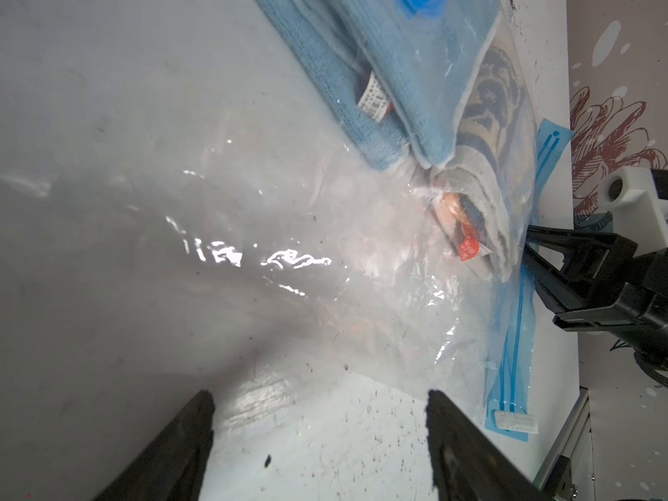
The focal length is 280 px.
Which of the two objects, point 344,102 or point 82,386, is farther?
point 344,102

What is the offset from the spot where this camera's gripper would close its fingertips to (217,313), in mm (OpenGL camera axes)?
(-36, 28, -2)

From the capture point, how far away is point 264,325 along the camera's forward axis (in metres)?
0.11

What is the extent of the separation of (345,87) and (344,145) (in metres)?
0.02

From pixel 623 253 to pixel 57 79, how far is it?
0.35 meters

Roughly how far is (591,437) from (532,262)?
0.54m

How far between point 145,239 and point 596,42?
0.78m

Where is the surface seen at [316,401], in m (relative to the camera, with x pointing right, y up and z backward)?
(-0.008, -0.063, -0.128)

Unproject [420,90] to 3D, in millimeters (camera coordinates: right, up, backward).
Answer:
(39, 68, -128)

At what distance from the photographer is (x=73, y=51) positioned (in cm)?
7.1

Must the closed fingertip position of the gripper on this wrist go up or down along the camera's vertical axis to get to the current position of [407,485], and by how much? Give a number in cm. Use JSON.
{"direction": "down", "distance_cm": 8.3}

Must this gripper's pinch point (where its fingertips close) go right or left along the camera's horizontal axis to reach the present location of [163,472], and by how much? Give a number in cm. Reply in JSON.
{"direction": "left", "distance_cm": 3.5}

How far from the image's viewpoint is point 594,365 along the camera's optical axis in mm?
553

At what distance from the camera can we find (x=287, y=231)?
11.7 centimetres

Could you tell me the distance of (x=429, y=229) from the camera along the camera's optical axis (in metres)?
0.19

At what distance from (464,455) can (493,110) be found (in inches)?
7.95

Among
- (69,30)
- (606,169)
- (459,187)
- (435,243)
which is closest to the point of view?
(69,30)

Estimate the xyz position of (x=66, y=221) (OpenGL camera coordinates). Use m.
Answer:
(-0.072, 0.007, -0.071)

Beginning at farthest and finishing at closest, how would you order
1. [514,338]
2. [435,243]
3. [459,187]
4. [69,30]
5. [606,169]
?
[606,169]
[514,338]
[435,243]
[459,187]
[69,30]

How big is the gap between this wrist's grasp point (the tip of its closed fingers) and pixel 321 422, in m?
0.04

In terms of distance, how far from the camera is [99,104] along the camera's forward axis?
0.07 meters

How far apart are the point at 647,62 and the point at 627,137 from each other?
0.11m

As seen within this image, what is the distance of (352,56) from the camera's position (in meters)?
0.12

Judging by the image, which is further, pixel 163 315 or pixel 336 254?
pixel 336 254

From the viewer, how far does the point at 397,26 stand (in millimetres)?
116

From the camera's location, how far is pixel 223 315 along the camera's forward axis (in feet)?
0.33

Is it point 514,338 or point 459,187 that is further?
point 514,338
